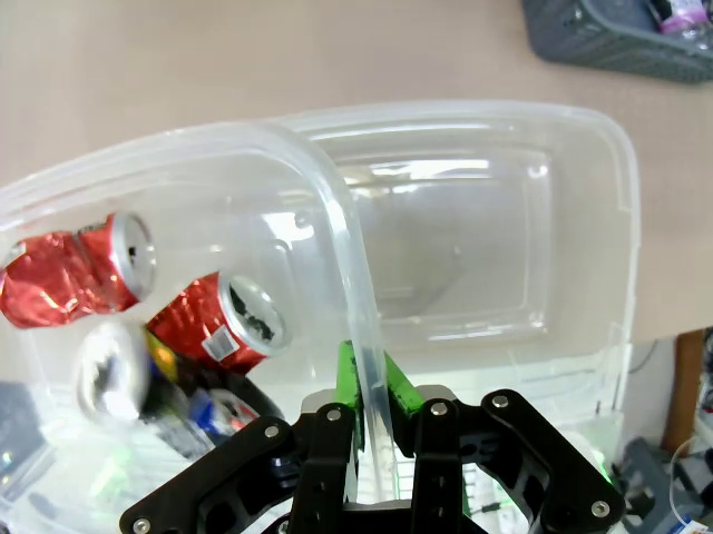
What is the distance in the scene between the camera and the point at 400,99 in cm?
30.0

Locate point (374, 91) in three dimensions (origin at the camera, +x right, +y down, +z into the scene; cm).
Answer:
(1.4, -14.6, 30.0)

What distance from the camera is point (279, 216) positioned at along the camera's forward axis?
1.035 ft

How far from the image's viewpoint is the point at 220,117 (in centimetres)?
31.3

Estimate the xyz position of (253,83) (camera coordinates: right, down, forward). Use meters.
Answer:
(-0.086, -0.159, 0.304)

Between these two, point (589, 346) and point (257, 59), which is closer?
point (257, 59)

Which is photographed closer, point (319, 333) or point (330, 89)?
point (330, 89)

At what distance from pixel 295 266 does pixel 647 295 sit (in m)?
0.333

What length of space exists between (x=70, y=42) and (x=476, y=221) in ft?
1.477

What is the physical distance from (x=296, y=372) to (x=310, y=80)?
9.86 inches

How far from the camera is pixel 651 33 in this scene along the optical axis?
16.1 cm

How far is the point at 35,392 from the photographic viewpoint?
16.06 inches

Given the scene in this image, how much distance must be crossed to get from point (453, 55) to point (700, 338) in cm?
156.9

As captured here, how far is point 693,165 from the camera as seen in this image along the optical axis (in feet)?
0.938

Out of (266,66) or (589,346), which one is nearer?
(266,66)

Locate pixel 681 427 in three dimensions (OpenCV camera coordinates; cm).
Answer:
(137.0, 64.6, 122.2)

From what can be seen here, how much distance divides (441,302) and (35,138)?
46.2cm

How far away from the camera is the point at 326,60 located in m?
0.296

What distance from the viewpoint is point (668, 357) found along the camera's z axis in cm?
120.9

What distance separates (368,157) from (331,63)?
0.084 meters

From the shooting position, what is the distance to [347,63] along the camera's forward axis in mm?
295
